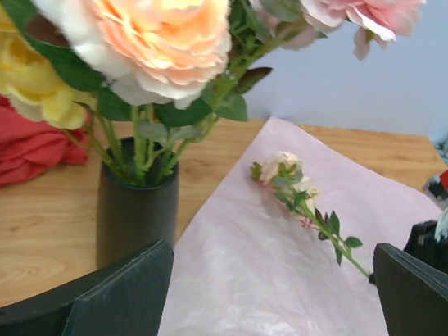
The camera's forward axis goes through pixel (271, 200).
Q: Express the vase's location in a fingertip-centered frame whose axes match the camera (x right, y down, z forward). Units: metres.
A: (-0.130, -0.010, 0.191)
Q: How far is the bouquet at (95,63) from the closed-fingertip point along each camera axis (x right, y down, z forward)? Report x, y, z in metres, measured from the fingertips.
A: (-0.064, -0.068, -0.021)
